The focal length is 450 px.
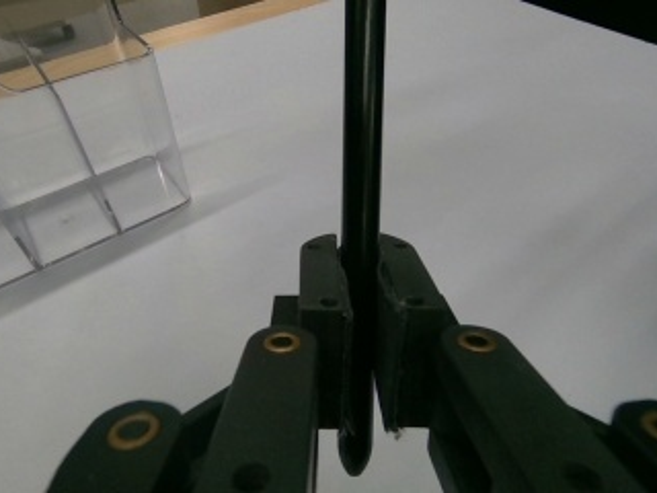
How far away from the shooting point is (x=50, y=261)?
0.21 metres

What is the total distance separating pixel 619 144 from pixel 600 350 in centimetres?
16.5

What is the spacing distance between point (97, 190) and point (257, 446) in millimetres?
191

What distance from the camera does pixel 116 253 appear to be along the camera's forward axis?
22.0cm

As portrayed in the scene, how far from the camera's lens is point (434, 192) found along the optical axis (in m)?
0.26

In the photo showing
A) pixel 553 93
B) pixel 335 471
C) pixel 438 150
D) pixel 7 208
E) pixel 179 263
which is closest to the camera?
pixel 335 471

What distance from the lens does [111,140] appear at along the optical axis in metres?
0.19

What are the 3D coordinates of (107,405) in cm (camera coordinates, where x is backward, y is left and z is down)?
(-16.7, 8.5, 6.2)

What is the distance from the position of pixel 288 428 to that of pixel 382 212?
19.9 cm

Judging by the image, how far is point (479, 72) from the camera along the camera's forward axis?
357 mm

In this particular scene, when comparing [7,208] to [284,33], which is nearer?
[7,208]

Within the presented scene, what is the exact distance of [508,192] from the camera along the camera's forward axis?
0.26 m

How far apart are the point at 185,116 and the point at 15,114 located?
5.99 inches

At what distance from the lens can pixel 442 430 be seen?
70 mm

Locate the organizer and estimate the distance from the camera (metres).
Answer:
(27, 155), 0.174 metres

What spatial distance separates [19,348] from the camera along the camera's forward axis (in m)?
0.18

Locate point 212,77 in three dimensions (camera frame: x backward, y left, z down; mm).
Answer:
(-347, 92, -134)
